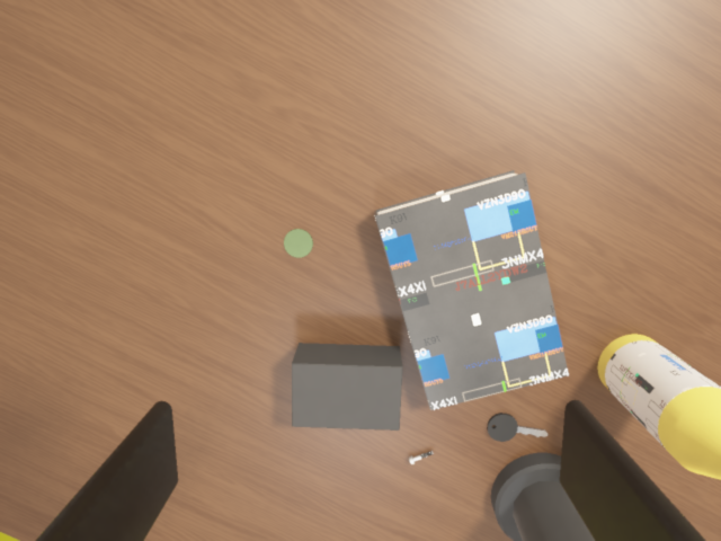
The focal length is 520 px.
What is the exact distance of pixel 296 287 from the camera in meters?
0.449

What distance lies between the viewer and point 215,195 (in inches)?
16.99

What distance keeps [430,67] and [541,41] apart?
0.281 ft

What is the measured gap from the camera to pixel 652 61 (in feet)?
1.315

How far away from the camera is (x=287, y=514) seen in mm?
504

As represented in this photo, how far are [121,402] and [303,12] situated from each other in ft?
1.222

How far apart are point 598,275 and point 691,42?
19.0 centimetres

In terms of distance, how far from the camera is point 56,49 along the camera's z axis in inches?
16.00

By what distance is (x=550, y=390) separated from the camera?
1.536 feet

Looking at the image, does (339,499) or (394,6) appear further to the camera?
(339,499)

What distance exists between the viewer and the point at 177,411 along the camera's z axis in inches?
18.90

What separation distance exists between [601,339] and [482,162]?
18.8 centimetres

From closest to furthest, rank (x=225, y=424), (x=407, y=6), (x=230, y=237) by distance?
1. (x=407, y=6)
2. (x=230, y=237)
3. (x=225, y=424)

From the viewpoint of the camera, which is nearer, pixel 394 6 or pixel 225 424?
pixel 394 6

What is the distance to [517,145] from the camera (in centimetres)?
41.8

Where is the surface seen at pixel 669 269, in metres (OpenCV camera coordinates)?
(0.261, 0.000, 0.440)

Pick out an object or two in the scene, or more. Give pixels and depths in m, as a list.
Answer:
- book (473, 289): 0.413 m
- box (346, 387): 0.421 m
- key (509, 427): 0.474 m
- coin (299, 242): 0.438 m
- bolt (419, 457): 0.481 m
- bottle (667, 400): 0.363 m

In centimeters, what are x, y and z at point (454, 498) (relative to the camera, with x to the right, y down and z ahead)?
(9.0, 21.7, 49.7)
